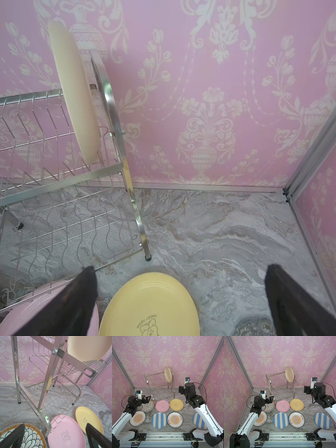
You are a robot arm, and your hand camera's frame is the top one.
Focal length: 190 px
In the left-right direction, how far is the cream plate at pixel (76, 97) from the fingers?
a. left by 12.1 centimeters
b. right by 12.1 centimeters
a

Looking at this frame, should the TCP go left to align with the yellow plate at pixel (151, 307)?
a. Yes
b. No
a

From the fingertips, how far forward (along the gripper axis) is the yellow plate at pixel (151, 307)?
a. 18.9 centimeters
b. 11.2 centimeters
a

